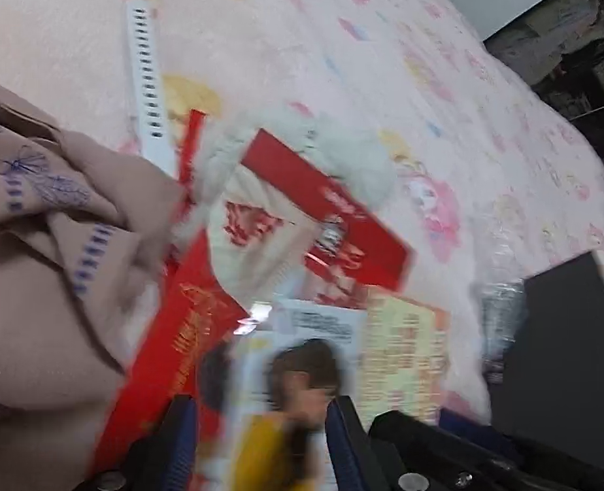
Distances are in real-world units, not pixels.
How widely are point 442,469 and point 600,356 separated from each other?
0.621 feet

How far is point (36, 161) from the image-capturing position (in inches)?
3.52

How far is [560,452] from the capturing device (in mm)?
141

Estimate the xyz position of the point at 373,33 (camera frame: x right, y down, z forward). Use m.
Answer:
(0.078, -0.222, 0.372)

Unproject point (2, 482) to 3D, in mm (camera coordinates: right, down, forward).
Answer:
(-79, 61, 71)

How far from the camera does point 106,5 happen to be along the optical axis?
0.494 ft

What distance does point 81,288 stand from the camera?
8.0cm

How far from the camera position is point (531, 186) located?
0.572 metres

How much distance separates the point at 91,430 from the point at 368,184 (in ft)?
0.460

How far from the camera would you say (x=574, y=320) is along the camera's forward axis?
0.794ft

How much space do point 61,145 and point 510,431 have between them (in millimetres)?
292

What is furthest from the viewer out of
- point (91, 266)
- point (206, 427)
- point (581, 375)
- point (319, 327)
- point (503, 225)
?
point (503, 225)

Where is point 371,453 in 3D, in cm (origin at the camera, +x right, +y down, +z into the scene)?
(1.8, 4.9, 8.6)

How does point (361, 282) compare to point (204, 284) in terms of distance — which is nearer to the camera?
point (204, 284)

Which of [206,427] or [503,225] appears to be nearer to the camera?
[206,427]

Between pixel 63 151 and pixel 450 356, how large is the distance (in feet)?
0.743

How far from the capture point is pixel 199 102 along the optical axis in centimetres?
16.9

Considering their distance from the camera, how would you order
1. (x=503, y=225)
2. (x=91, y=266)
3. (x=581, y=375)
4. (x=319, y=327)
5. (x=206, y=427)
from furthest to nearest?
(x=503, y=225), (x=581, y=375), (x=319, y=327), (x=206, y=427), (x=91, y=266)

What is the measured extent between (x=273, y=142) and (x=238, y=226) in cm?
3.5

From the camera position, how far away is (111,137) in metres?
0.133

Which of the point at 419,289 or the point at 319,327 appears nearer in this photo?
the point at 319,327

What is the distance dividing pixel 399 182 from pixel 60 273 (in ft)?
0.746

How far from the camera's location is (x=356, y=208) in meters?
0.162
